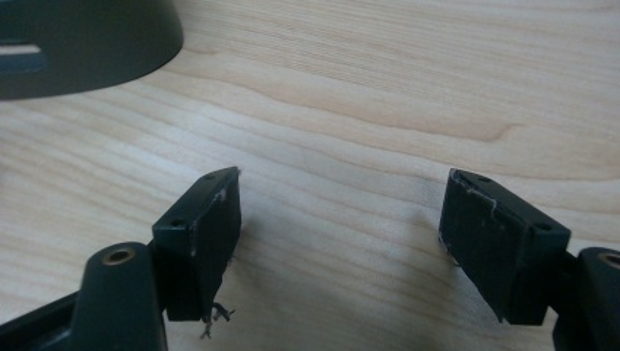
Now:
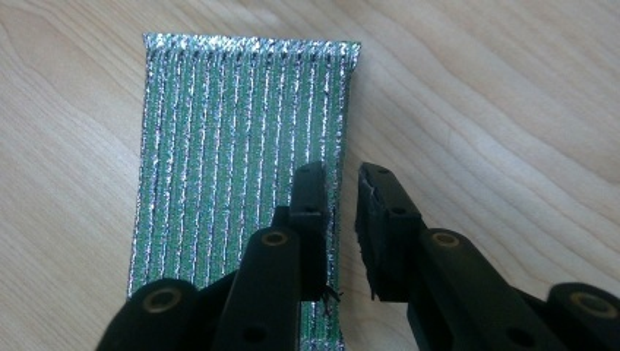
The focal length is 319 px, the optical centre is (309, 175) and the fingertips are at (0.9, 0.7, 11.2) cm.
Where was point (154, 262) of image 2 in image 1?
out of view
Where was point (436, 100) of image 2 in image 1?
[276, 128]
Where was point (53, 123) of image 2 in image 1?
out of view
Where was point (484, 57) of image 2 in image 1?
[309, 80]
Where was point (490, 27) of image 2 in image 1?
[304, 57]
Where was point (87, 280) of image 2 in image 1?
out of view
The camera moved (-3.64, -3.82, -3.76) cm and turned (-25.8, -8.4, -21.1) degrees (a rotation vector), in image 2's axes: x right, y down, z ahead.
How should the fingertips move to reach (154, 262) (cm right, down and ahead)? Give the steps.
In image 1: out of view, so can't triangulate
Depth by eye ≈ 12.8 cm
Right of the camera = (x − centre x) × depth / focal length = (154 − 309) × 12.8 / 319 = -6.2 cm
Down from the camera = (y − centre y) × depth / focal length = (262 − 175) × 12.8 / 319 = 3.5 cm
Offset = (right, down, depth) − fingertips = (-6.2, 3.5, 12.8) − (0.9, 0.7, 11.2) = (-7.1, 2.8, 1.6) cm
Between the fingers? no
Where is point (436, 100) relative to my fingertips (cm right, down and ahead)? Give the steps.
In image 1: (276, 128)
Lens distortion: small
Without the rotation = (276, 128) rotated by (25.8, 8.4, 21.1) degrees = (374, -40)
Disparity in y = -40 − 100 = -140 px
Pixels from centre = -40 − 175 = -215 px
Depth = (focal length × move down − pixels from centre × move ahead) / disparity = (319 × (-3.82) − (-215) × (-3.76)) / (-140) = (-1218.58 − 808.4) / (-140) = -2026.98 / (-140) = 14.5 cm
Right of the camera = (x − centre x) × depth / focal length = (436 − 309) × 14.5 / 319 = 5.8 cm
Down from the camera = (y − centre y) × depth / focal length = (100 − 175) × 14.5 / 319 = -3.4 cm
Offset = (right, down, depth) − fingertips = (5.8, -3.4, 14.5) − (0.9, 0.7, 11.2) = (4.9, -4.1, 3.3) cm
Between the fingers? no
